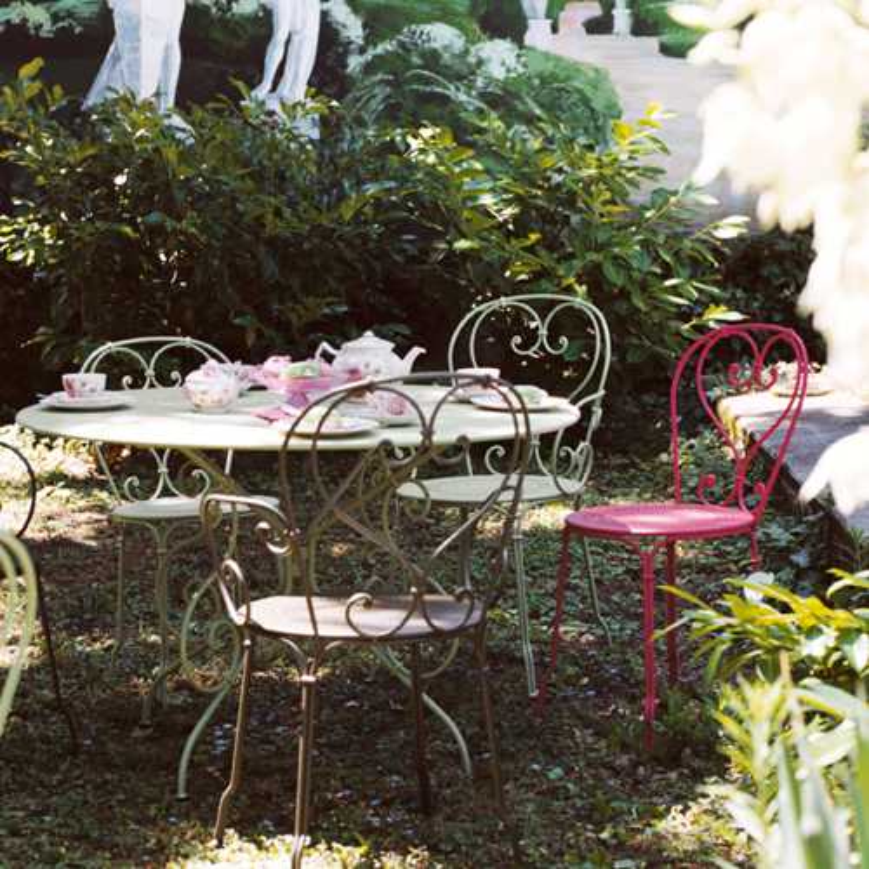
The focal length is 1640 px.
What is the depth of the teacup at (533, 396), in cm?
429.3
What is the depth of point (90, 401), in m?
4.086
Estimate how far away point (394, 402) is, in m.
3.820
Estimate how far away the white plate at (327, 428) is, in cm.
354.1
